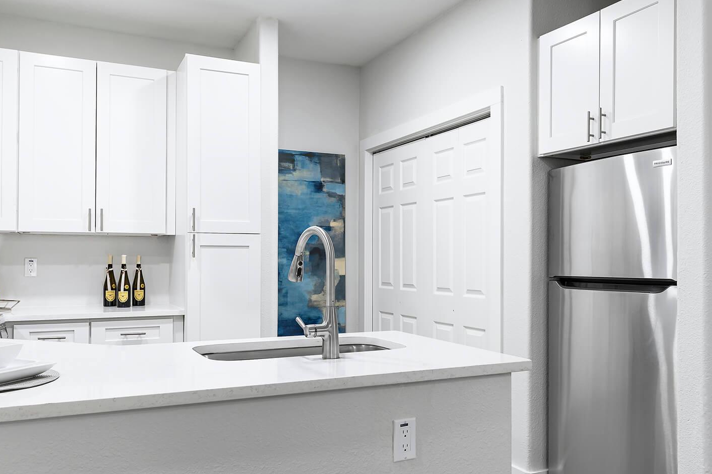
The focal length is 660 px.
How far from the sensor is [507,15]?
3.41m

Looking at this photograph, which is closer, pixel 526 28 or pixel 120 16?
pixel 526 28

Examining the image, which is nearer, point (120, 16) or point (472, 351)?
point (472, 351)

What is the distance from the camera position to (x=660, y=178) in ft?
8.37

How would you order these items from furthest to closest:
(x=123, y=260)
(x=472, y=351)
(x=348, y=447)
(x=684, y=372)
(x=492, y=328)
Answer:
(x=123, y=260)
(x=492, y=328)
(x=684, y=372)
(x=472, y=351)
(x=348, y=447)

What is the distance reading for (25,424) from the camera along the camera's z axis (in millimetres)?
1336

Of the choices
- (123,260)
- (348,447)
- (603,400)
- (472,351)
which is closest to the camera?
(348,447)

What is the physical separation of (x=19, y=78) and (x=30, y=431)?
299cm

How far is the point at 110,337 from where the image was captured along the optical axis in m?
3.71

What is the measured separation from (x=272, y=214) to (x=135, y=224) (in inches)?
32.7

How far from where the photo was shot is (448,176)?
393 centimetres

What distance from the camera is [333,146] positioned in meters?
4.89

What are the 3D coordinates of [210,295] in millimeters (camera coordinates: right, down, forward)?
(-836, 341, 3774)

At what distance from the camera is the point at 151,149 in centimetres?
403

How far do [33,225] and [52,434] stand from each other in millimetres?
2728

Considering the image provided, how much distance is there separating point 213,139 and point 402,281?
5.06 ft

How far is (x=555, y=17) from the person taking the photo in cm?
331

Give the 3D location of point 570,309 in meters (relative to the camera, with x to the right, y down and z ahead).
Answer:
(0.99, 0.34, 3.01)

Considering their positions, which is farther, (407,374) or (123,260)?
(123,260)

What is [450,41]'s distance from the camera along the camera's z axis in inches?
154

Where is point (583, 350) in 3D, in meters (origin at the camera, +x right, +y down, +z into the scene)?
(1.02, 0.51, 2.92)

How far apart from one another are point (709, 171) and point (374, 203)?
2.72m

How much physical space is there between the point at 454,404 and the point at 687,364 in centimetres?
110
